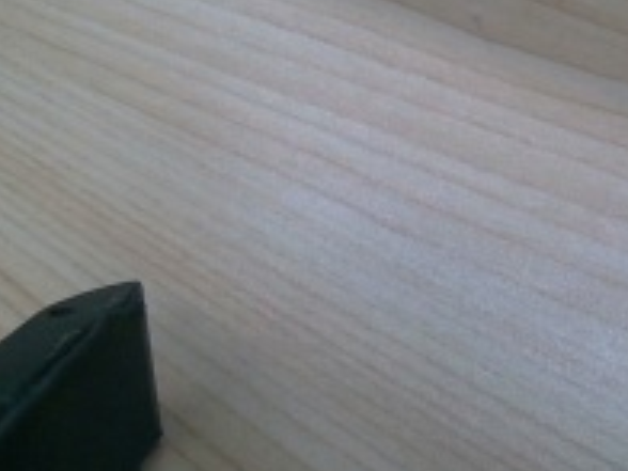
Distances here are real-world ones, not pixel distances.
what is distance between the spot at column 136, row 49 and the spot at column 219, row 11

Roughly 1.8 cm

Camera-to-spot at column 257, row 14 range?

Roughly 14.2 cm

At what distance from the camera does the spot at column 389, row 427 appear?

Roughly 10.1 cm

